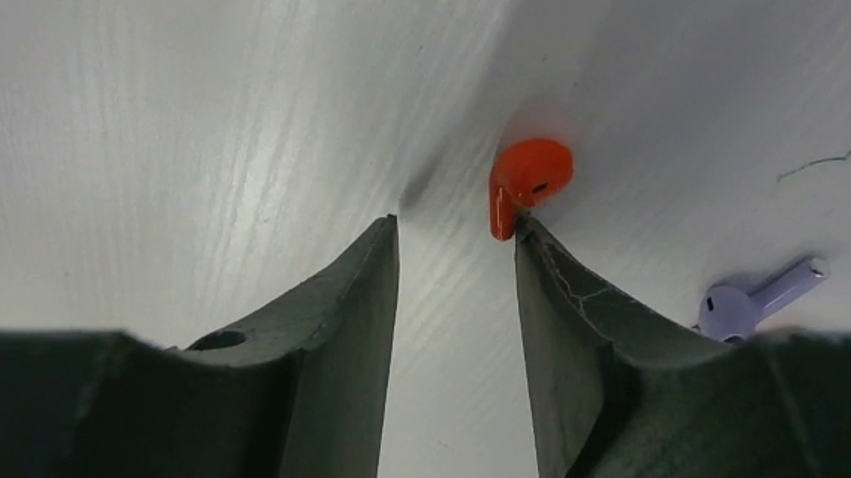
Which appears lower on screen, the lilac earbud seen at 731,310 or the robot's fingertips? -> The lilac earbud seen at 731,310 is lower in the frame.
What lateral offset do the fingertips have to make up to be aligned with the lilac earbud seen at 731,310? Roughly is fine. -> It comes to 7 cm right.
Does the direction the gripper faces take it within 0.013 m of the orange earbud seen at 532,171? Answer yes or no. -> no
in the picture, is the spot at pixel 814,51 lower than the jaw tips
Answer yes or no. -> No.
